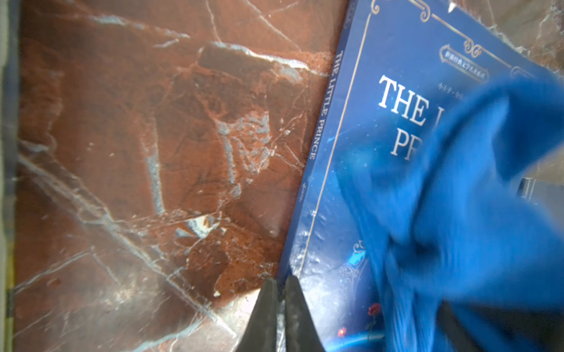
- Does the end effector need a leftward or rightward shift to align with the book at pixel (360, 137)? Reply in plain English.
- To line up with the book at pixel (360, 137), the gripper must shift right.
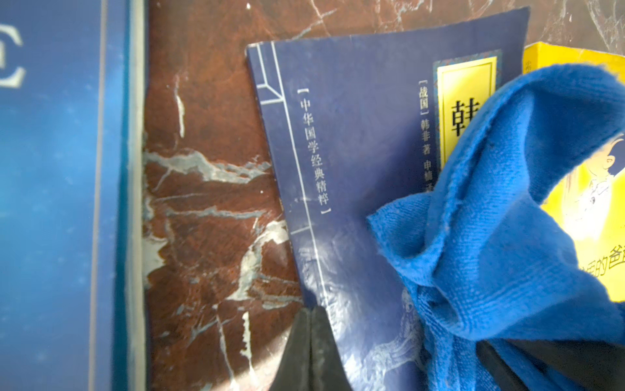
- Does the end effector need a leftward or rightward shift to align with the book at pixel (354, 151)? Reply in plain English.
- To line up with the book at pixel (354, 151), the gripper must shift right.
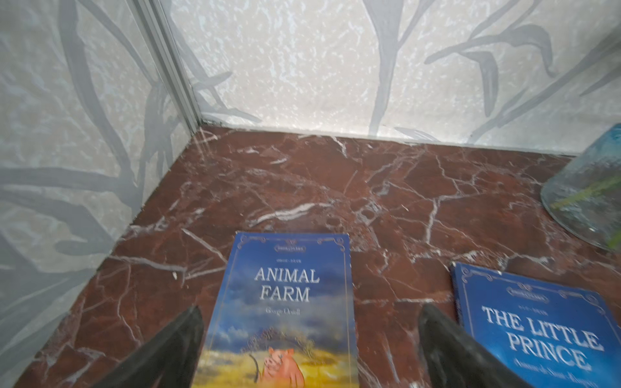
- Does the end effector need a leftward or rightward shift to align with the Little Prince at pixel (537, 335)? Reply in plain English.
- To line up with the Little Prince at pixel (537, 335), the gripper must shift right.
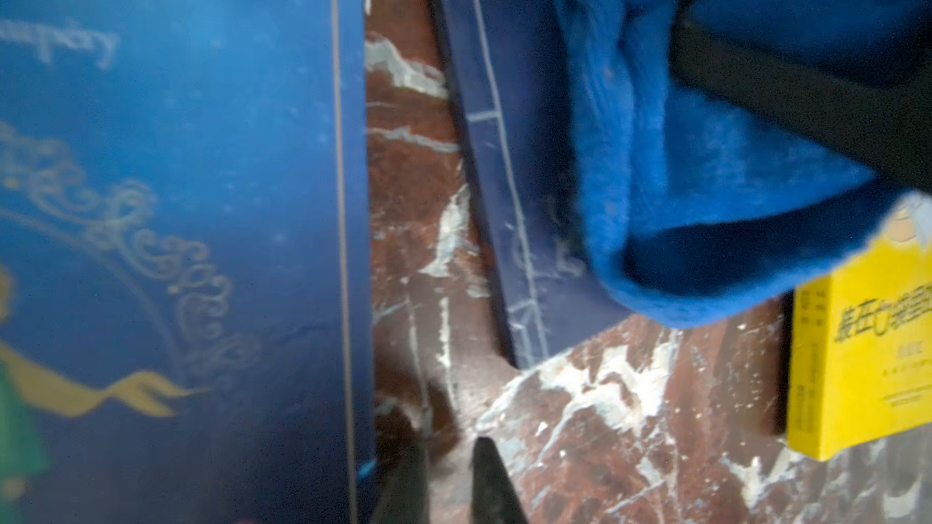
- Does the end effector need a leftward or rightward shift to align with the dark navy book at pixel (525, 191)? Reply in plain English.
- To line up with the dark navy book at pixel (525, 191), the gripper must shift right.
